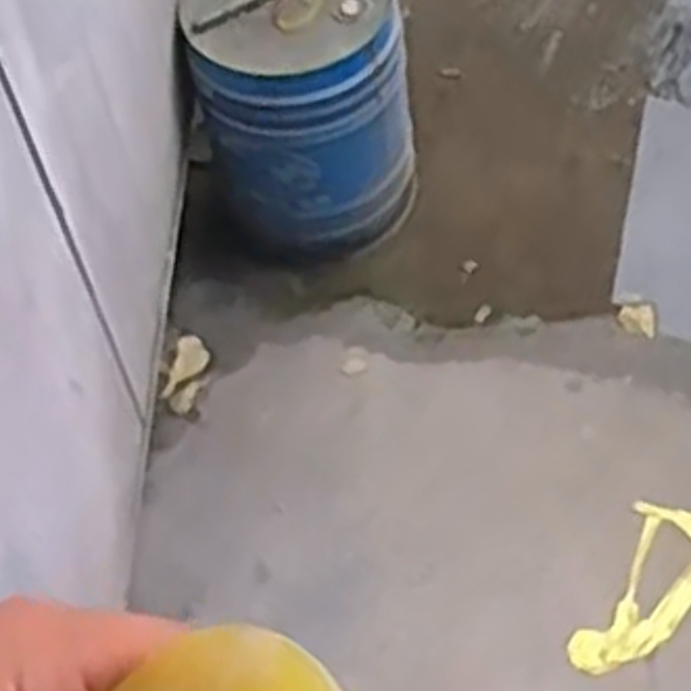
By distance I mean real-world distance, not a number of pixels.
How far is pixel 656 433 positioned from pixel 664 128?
1.664ft

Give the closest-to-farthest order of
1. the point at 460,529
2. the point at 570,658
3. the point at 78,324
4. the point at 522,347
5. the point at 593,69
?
the point at 78,324
the point at 570,658
the point at 460,529
the point at 522,347
the point at 593,69

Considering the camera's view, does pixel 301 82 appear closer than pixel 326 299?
Yes

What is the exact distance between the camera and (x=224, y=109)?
5.507ft

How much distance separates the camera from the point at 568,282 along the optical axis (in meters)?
1.832

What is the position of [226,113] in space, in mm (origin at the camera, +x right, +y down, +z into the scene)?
(-144, -280, 1683)

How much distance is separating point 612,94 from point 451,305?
430mm

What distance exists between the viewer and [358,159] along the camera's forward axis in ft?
5.731

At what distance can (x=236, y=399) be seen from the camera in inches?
68.55

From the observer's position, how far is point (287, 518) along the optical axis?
1.569 metres

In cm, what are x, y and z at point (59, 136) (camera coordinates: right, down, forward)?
(-25.0, -18.2, 121.7)

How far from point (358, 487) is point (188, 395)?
283 millimetres

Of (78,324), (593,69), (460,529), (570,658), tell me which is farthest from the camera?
(593,69)

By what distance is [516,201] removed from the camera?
1934 millimetres

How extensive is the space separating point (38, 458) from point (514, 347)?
81.5cm

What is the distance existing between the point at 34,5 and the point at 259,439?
2.076 ft

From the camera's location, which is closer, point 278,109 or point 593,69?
point 278,109

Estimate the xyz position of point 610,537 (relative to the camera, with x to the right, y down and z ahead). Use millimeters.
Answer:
(298, 216, 1538)

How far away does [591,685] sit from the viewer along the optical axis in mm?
1393

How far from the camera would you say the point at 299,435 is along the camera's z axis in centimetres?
166.8

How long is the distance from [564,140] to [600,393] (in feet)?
1.451

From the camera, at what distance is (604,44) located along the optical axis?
2056mm

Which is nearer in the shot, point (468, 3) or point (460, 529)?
point (460, 529)
